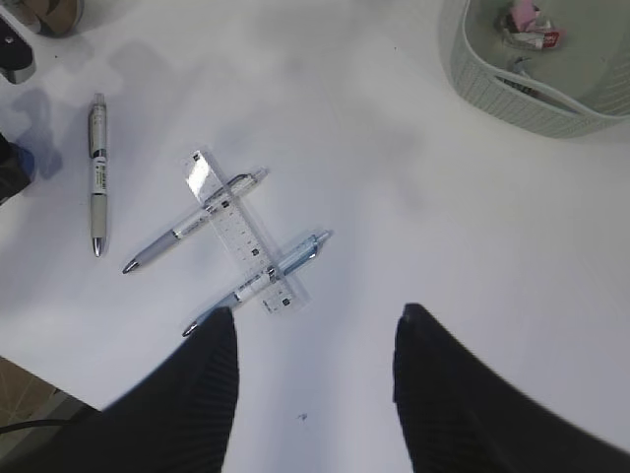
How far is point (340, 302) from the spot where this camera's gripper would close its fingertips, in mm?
297

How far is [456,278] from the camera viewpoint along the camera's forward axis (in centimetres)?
41.2

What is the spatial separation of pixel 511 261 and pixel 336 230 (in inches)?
5.95

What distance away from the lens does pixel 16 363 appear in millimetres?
416

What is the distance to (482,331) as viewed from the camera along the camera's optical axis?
1.325 feet

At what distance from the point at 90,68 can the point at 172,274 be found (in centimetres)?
21.3

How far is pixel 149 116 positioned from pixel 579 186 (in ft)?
1.275

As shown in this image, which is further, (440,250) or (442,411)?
(440,250)

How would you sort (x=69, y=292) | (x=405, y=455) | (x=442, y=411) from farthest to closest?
(x=69, y=292)
(x=405, y=455)
(x=442, y=411)

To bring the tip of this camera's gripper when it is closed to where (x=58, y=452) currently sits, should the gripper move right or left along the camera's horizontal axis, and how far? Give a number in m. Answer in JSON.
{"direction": "left", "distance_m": 0.033}

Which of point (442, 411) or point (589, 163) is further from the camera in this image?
point (589, 163)

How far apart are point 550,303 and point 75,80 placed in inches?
18.50

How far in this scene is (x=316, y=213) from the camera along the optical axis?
427 millimetres

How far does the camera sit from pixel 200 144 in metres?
0.442

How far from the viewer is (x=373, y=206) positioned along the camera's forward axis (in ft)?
1.398

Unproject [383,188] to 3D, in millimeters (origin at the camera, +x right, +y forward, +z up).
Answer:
(59, 428, 26)

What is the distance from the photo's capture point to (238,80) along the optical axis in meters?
0.452

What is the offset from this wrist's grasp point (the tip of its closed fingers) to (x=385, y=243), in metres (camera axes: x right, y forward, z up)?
(0.061, 0.299, 0.003)

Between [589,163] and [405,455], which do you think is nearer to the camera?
[405,455]

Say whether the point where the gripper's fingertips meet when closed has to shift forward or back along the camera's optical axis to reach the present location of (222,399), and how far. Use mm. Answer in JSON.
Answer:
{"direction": "back", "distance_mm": 18}

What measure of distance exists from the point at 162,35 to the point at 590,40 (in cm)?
39.5

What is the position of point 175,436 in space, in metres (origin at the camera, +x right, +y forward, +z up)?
(-0.021, 0.073, -0.033)

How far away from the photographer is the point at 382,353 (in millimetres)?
404

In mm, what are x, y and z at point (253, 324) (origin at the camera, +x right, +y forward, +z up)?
(-54, 413, -91)

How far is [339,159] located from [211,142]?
0.118 m

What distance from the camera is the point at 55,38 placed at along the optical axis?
46.6 centimetres

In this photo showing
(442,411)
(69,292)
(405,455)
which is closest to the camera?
(442,411)
